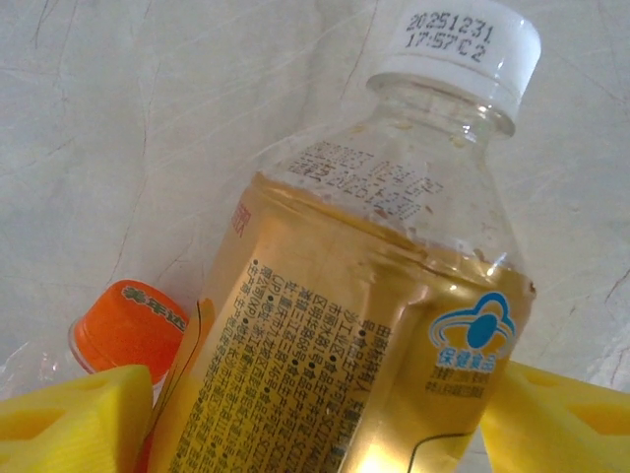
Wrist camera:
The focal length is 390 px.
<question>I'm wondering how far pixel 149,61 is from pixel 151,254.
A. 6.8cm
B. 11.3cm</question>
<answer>A. 6.8cm</answer>
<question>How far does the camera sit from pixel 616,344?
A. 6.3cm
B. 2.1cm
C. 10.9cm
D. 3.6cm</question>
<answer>C. 10.9cm</answer>
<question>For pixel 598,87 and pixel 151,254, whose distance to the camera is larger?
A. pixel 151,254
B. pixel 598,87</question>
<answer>A. pixel 151,254</answer>
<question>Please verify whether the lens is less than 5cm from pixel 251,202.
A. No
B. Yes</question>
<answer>A. No</answer>
